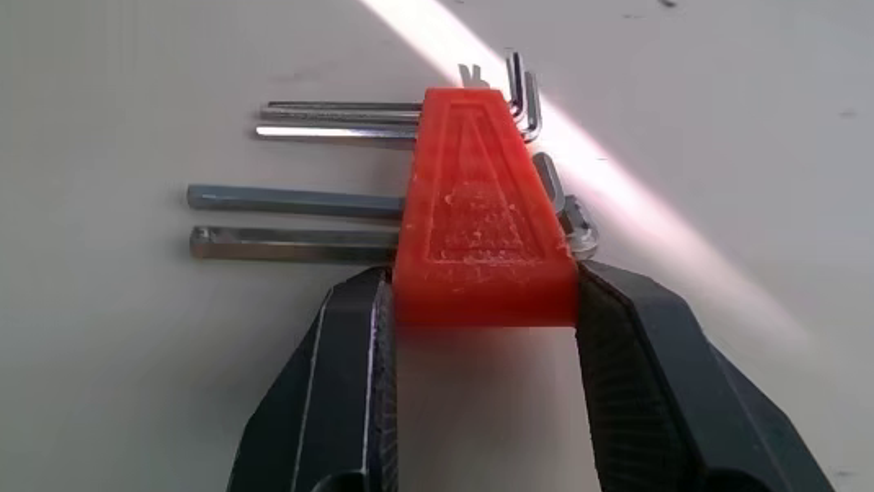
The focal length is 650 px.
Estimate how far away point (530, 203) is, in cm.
9.9
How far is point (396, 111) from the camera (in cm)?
13.1
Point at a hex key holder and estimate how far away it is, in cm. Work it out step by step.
Position in the image: (481, 214)
Endpoints: (404, 208), (553, 205)
Apparent size = sqrt((553 - 404)^2 + (208 - 205)^2) = 149 px
Actual size: about 2.3 cm
Distance from the camera = focal length * actual size / apparent size = 650 * 2.3 / 149 = 10.0 cm
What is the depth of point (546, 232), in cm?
9.5
